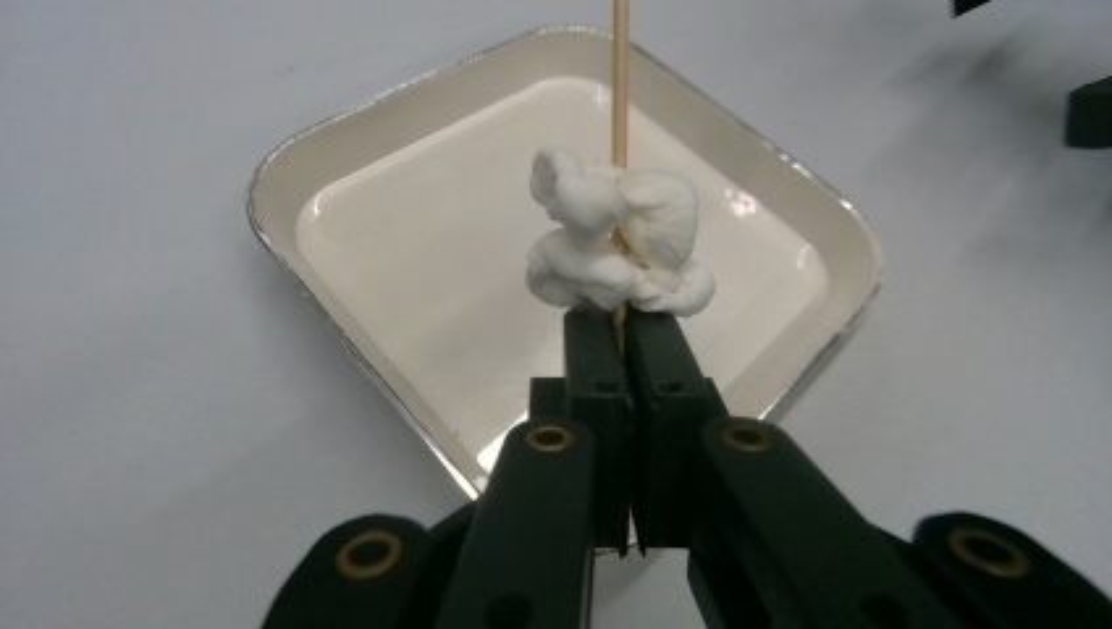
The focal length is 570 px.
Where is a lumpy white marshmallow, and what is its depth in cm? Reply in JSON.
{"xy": [596, 200], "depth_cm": 9.3}
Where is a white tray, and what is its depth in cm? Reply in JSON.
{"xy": [399, 218], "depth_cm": 17.9}
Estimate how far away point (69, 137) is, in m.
0.180
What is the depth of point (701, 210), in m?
0.197
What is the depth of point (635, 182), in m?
0.098
